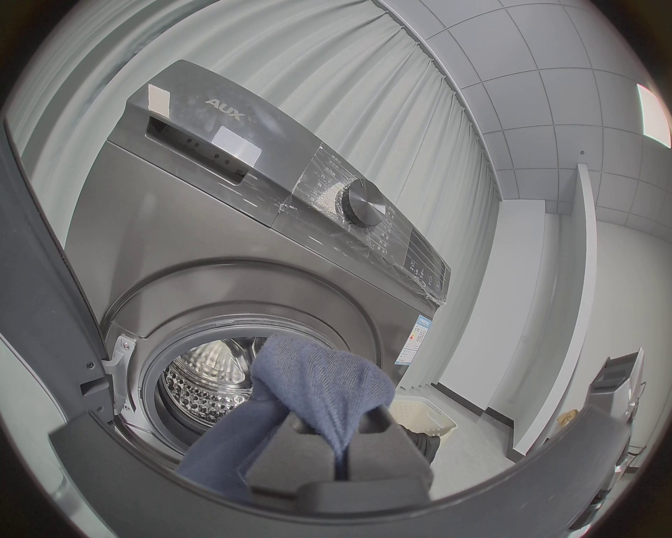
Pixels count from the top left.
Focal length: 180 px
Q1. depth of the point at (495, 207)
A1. 1970 mm

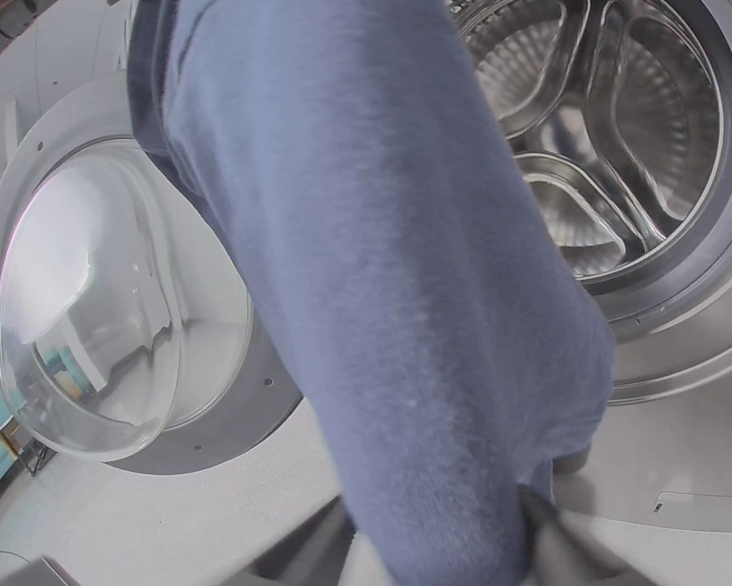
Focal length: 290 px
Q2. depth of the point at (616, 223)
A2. 328 mm

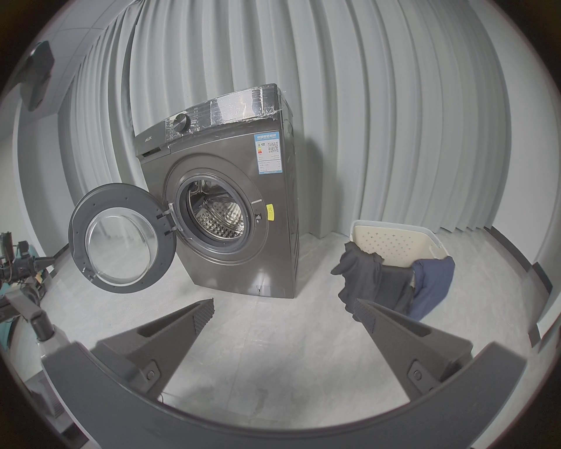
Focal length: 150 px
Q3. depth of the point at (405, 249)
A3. 594 mm

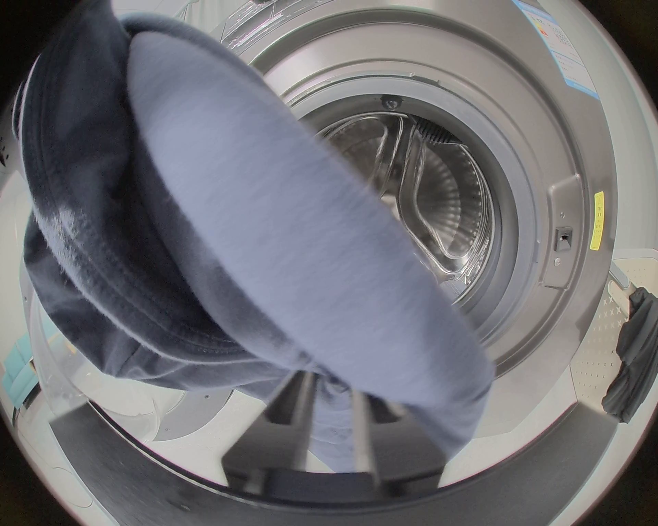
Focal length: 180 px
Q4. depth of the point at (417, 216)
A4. 378 mm

